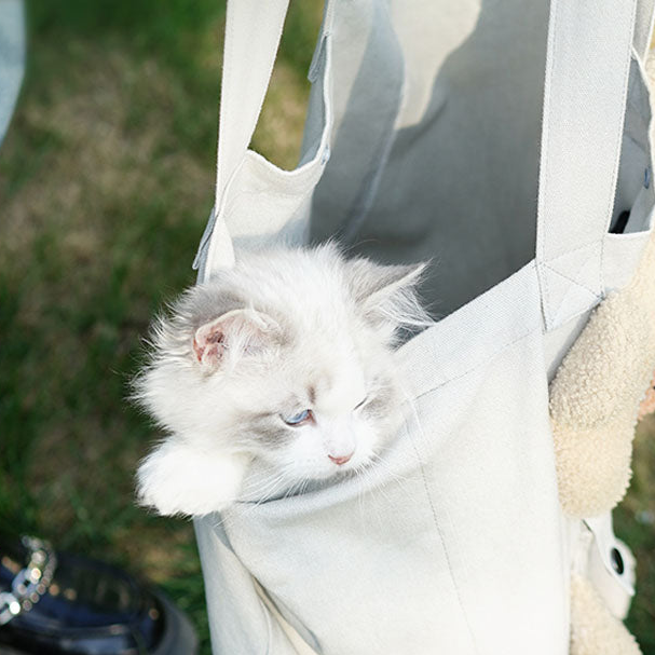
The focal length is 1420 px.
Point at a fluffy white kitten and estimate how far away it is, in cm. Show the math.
Position in the image: (274, 377)
Opposite edges: (138, 493), (423, 264)
Size in the image = √((423 − 138)² + (493 − 264)²) = 366 px
Real size ≈ 16.0 cm
Depth = focal length × real size / size in the image = 1420 × 16.0 / 366 = 62.1 cm
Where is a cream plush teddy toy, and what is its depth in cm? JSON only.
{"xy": [610, 431], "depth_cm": 63.5}
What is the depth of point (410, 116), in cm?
74.7
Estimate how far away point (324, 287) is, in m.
0.631
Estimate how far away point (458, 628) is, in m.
0.642
